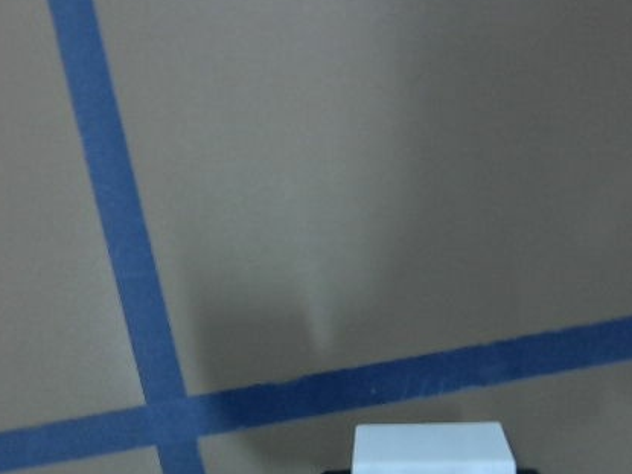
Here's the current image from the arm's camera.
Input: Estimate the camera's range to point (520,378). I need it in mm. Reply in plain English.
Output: The distance from the camera to point (520,378) is 160 mm.
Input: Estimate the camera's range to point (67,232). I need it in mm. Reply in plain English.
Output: The distance from the camera to point (67,232) is 168 mm.
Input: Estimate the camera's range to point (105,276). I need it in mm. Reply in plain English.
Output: The distance from the camera to point (105,276) is 168 mm.
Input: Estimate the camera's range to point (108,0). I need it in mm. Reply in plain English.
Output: The distance from the camera to point (108,0) is 161 mm.
